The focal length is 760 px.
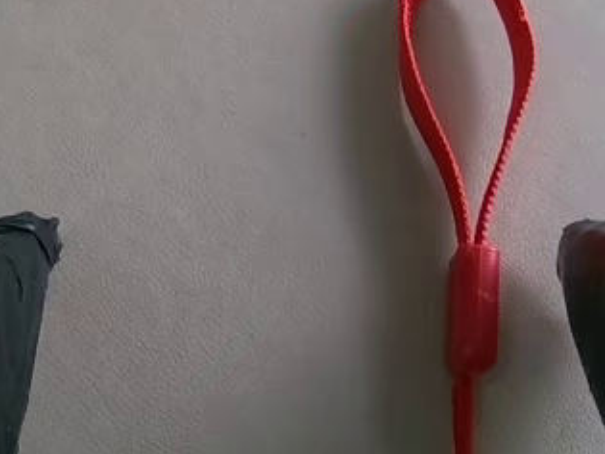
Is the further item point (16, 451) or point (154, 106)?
point (154, 106)

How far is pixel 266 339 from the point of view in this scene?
10.9 centimetres

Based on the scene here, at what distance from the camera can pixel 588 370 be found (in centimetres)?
9.7

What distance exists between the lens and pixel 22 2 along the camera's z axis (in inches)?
4.93

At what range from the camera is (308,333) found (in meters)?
0.11

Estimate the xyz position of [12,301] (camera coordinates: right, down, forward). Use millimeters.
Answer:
(-32, 8, 82)

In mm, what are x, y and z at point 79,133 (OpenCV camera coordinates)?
(-36, -15, 118)

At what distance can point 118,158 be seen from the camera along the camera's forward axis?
0.12m

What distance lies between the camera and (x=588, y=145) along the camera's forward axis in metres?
0.13

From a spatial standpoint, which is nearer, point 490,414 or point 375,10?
point 490,414

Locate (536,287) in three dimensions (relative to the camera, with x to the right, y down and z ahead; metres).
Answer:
(0.034, 0.009, 0.116)

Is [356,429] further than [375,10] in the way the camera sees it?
No

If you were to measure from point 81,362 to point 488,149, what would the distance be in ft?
0.23

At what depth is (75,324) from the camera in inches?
4.20

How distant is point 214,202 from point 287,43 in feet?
0.10

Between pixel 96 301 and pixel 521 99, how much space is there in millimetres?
73

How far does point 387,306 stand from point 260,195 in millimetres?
25

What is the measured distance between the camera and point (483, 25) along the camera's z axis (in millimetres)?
133

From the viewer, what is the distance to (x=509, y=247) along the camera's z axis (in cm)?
11.8
